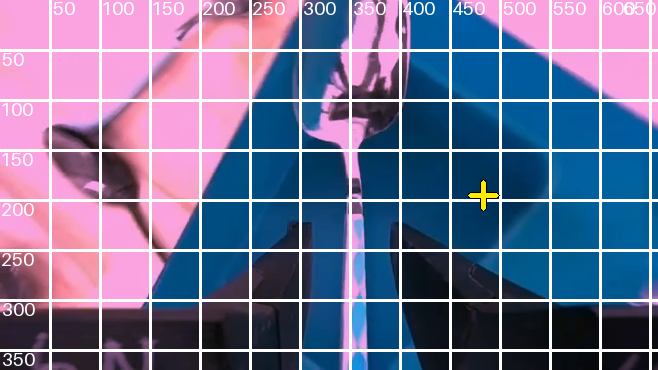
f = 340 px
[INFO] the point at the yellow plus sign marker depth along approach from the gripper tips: 0.050 m
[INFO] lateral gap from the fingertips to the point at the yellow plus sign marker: Right by 0.064 m
